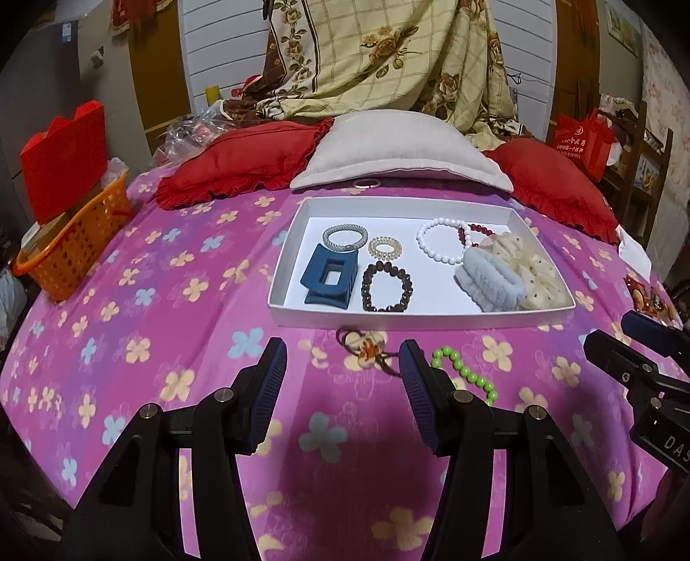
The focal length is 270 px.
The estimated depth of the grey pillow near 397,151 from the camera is 42.2 cm.
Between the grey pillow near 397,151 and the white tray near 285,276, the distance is 30.7 cm.
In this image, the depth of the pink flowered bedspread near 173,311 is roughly 27.4 cm.
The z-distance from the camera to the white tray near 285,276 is 28.6 cm.
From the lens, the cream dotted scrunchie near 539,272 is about 25.1 cm away.
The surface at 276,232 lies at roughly 36.1 cm from the camera.
